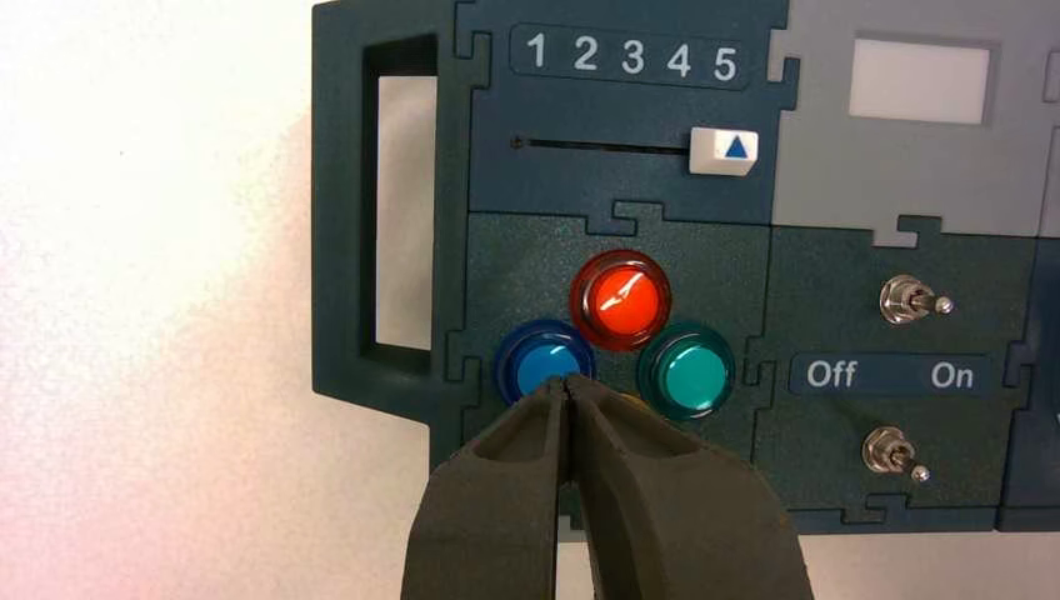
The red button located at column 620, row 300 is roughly 1.3 in across.
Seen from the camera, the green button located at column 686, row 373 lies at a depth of 6.7 in.
